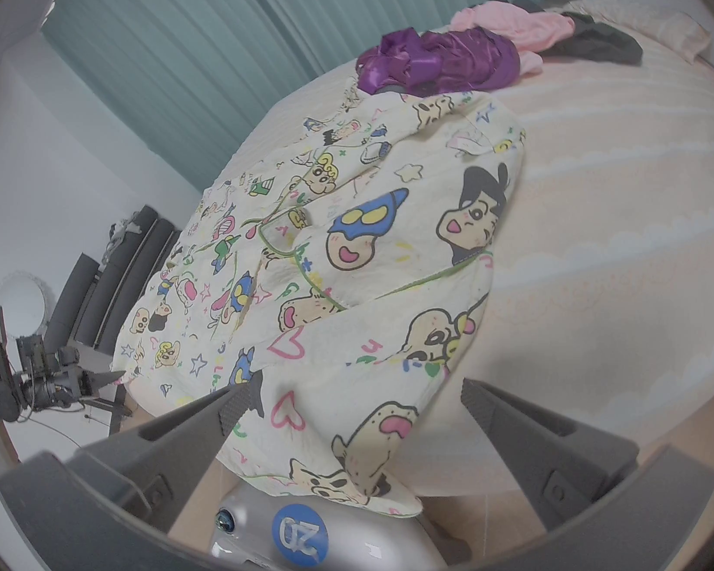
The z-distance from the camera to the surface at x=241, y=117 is 53 in.
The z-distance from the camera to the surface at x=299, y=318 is 5 in.
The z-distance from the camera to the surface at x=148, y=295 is 14 in.
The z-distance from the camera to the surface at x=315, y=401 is 4 in.
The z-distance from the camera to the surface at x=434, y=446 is 3 in.
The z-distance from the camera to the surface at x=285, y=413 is 4 in.
